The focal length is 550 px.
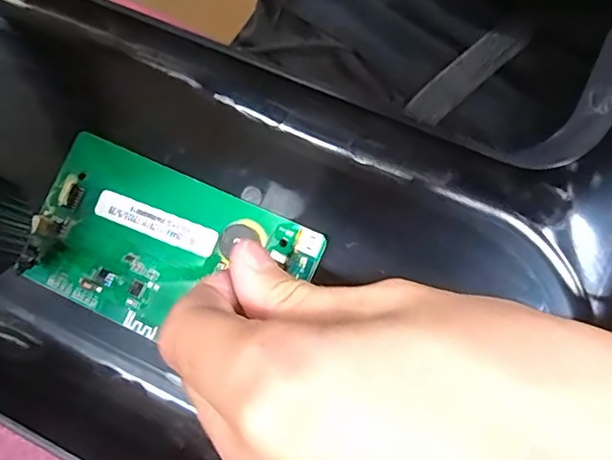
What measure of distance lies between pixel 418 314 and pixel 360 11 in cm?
32.7

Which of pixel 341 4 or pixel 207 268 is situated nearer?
pixel 207 268

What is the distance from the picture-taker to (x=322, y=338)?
11.2 cm

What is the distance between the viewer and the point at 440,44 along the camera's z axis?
372mm

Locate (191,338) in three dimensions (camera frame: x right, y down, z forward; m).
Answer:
(-0.027, 0.025, 0.129)

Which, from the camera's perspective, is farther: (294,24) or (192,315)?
(294,24)

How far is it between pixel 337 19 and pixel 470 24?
0.322 ft

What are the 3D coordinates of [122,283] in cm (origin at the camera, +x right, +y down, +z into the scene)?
(-6.9, 2.0, 20.6)

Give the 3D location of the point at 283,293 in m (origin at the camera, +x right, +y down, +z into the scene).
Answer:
(-0.006, 0.018, 0.155)

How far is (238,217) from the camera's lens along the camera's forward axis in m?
0.204

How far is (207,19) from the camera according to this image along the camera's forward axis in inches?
22.79

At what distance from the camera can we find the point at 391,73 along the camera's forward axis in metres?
0.385

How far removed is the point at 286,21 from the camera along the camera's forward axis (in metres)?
0.418

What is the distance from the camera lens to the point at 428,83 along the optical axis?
1.201ft

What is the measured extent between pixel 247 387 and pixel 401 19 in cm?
33.8

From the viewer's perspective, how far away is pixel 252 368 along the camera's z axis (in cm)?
11.0

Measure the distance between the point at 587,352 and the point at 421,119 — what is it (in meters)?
0.275

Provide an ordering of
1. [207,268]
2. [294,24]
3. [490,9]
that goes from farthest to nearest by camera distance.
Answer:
[294,24] → [490,9] → [207,268]

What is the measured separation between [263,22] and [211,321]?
13.66 inches

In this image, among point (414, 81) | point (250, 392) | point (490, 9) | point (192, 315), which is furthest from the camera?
point (414, 81)

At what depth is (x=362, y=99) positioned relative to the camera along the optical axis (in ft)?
1.279

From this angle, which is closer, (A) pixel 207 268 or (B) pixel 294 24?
(A) pixel 207 268

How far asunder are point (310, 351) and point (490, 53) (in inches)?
11.90
